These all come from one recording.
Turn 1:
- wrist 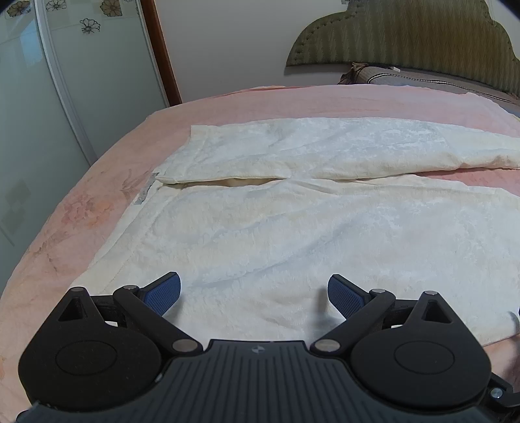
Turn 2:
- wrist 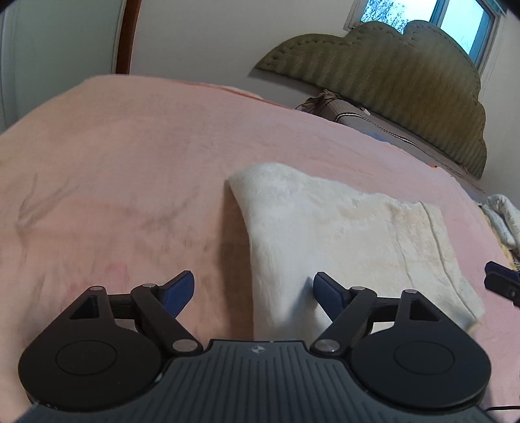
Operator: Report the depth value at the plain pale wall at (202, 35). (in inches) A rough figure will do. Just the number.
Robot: 38
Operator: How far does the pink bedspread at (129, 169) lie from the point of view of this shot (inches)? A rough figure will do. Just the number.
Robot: 9
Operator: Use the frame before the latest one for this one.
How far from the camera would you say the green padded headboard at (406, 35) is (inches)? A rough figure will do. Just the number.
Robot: 34
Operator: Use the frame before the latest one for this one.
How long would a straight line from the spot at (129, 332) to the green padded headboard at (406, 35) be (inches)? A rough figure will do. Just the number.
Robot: 63
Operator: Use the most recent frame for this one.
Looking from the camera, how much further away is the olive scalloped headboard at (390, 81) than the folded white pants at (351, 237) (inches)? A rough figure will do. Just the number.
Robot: 33
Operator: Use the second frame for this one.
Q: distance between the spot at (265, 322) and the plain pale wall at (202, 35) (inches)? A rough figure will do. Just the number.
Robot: 52
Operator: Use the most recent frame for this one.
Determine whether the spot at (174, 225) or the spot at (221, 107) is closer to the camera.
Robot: spot at (174, 225)
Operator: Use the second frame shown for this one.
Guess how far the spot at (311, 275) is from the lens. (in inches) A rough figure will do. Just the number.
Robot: 6
